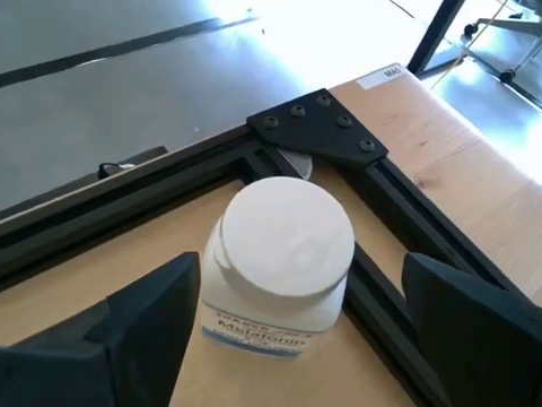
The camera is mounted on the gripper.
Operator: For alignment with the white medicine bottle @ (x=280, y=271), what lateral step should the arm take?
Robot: The off-center distance of the white medicine bottle @ (x=280, y=271) from the gripper centerline is 0.9 centimeters to the left.
